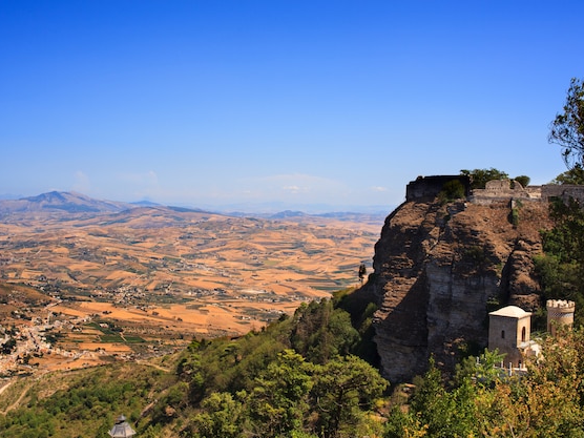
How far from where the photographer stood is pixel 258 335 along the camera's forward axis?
50537 millimetres

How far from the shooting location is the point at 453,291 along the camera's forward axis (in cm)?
3161

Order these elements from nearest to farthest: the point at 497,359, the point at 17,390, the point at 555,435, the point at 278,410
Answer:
the point at 555,435, the point at 497,359, the point at 278,410, the point at 17,390

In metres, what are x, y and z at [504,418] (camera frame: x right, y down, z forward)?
(4.63, 4.35, 11.94)

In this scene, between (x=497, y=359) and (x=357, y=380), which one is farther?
(x=357, y=380)

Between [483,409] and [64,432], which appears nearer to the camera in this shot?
[483,409]

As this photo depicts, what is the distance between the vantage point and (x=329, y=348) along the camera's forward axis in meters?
37.7

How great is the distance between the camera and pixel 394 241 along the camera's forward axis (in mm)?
40235

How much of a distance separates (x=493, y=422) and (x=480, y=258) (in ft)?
64.5

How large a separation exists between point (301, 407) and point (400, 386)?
9097mm

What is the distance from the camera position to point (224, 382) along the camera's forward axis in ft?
136

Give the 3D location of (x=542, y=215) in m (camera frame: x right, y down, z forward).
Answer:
(14.78, -0.18, 32.31)

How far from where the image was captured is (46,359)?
75315 millimetres

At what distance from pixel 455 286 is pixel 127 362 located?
42.8m

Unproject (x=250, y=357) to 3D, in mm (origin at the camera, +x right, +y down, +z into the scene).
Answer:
(-3220, 10771, 42599)

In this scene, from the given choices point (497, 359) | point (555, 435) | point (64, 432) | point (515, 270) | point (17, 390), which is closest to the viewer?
point (555, 435)

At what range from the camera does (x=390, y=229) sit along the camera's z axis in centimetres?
4161

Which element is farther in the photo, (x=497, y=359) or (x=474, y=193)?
(x=474, y=193)

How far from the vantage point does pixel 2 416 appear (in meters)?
49.7

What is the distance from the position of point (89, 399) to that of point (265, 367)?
20.8 m

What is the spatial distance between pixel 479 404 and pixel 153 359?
53228 mm

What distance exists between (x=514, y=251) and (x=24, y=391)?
4928 cm

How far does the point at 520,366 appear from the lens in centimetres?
2601
